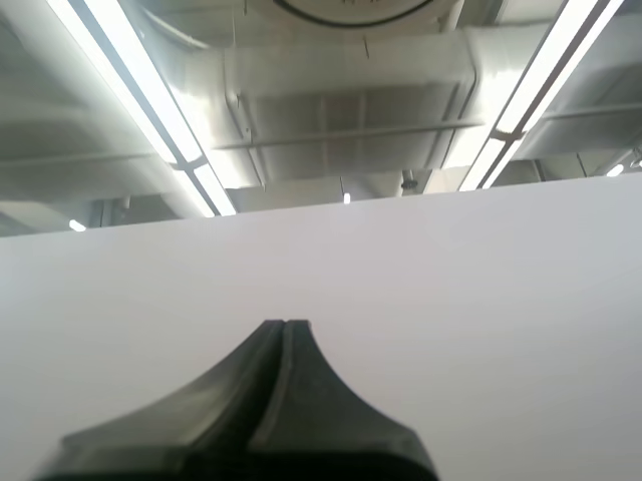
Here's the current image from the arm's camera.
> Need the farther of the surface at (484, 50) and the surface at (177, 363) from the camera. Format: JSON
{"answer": "surface at (484, 50)"}
